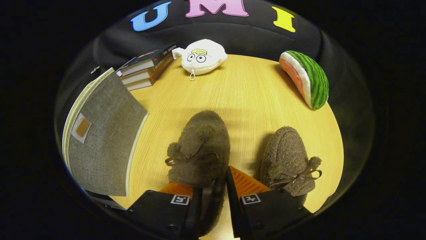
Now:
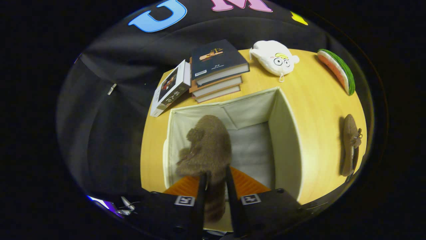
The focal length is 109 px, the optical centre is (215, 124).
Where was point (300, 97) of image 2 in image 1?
[202, 96]
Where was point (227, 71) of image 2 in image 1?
[139, 65]
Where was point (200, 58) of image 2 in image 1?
[140, 56]
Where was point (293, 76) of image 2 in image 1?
[214, 76]
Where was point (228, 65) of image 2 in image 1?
[140, 61]
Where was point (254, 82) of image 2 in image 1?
[168, 79]
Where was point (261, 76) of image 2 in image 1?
[180, 74]
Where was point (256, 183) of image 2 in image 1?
on the gripper
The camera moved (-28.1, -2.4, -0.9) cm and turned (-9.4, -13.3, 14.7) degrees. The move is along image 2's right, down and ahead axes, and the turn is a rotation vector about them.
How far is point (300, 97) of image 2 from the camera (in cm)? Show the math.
Match in image 1: (202, 96)
Lens distortion: too large to triangulate
Depth ≈ 27.2 cm
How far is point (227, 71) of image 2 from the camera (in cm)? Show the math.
Match in image 1: (139, 65)
Lens distortion: too large to triangulate
Depth ≈ 26.9 cm
